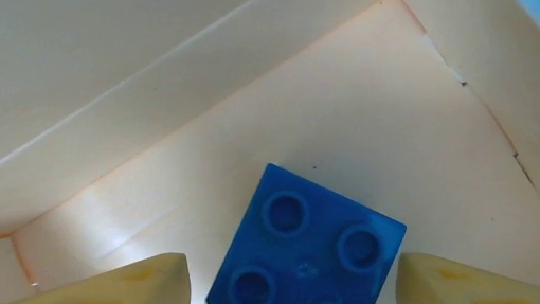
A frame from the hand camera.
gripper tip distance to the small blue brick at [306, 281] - 1.0cm
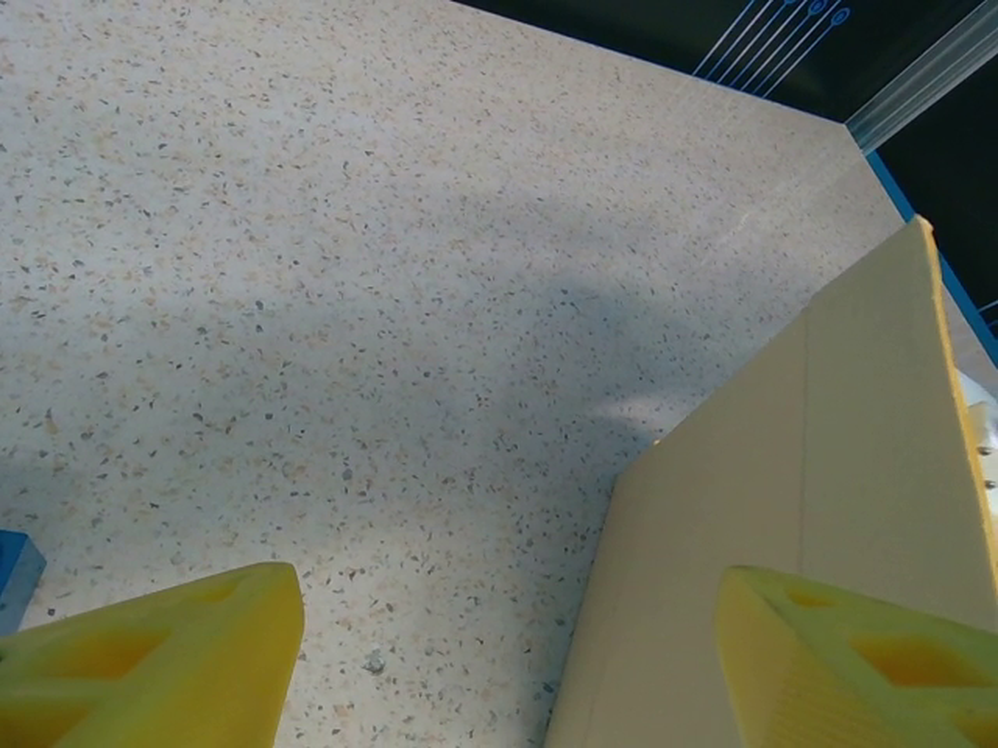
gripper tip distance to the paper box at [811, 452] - 9.8cm
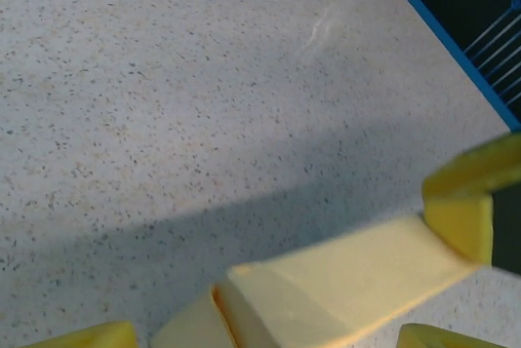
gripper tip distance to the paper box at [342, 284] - 7.4cm
